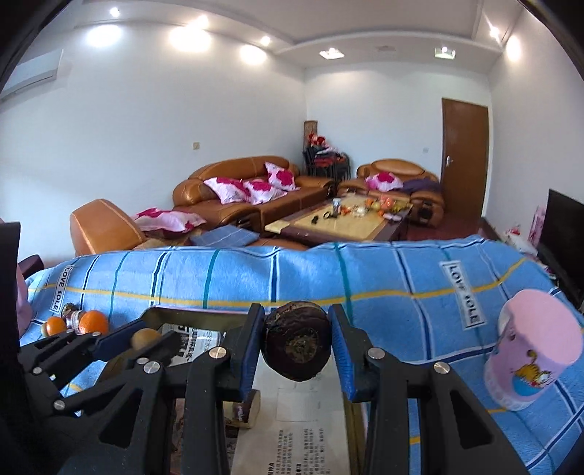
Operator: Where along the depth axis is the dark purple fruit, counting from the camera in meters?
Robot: 0.10 m
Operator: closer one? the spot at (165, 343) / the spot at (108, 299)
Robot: the spot at (165, 343)
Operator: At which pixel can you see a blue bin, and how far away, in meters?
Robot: no blue bin in view
